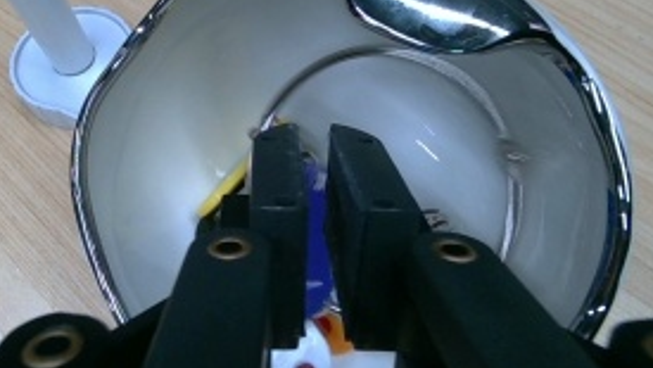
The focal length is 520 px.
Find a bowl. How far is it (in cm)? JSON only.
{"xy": [317, 29], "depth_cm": 15.4}
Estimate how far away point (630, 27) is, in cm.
24.1
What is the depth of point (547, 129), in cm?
12.6
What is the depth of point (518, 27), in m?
0.103
